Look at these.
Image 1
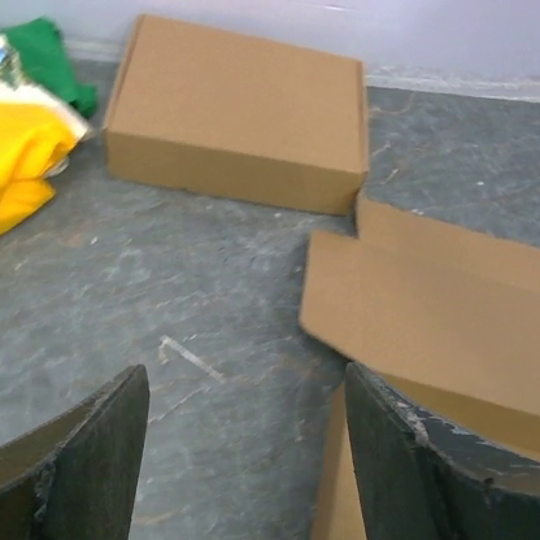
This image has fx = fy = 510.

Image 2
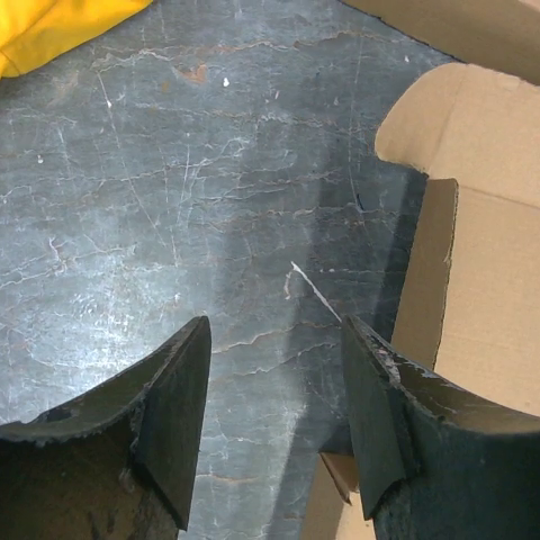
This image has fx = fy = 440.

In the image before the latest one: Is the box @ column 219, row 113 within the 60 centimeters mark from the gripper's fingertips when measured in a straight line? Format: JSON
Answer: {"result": true}
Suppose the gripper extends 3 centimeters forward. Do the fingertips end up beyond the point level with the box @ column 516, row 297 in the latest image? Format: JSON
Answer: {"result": false}
